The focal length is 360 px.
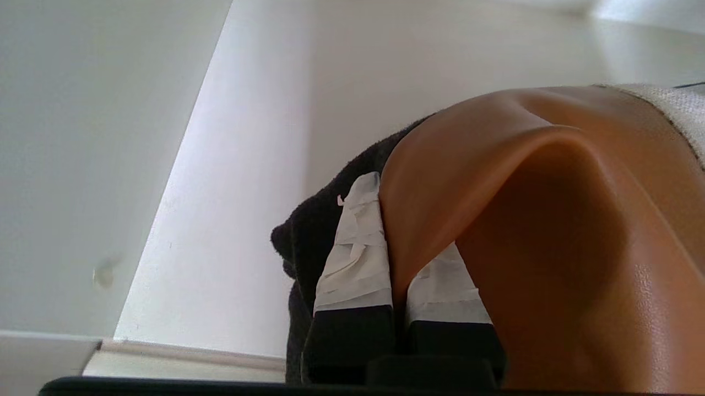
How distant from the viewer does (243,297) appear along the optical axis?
310 mm

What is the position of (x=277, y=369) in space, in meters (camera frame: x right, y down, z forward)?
(-0.063, 0.138, 0.293)

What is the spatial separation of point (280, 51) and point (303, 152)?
5.12 inches

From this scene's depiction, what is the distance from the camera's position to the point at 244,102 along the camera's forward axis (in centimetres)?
37.9

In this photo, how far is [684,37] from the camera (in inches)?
18.12

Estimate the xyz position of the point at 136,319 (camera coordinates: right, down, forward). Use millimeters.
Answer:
(-178, 96, 291)

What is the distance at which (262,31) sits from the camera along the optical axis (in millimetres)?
409

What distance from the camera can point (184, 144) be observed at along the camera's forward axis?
0.351m

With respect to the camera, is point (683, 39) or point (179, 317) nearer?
point (179, 317)

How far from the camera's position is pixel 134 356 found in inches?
11.21

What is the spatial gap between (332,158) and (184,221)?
0.153 metres

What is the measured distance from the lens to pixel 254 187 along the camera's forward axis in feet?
1.143

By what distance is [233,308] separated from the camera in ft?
1.004

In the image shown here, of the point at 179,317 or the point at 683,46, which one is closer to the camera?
the point at 179,317

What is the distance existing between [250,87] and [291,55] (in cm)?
6.1

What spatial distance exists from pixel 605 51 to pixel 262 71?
41.8 cm

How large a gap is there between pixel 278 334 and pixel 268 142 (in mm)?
187

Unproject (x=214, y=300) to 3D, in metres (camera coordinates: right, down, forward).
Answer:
(-0.120, 0.084, 0.307)

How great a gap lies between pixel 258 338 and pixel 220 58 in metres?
0.293

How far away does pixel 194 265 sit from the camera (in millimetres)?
316

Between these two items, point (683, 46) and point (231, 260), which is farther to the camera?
point (683, 46)
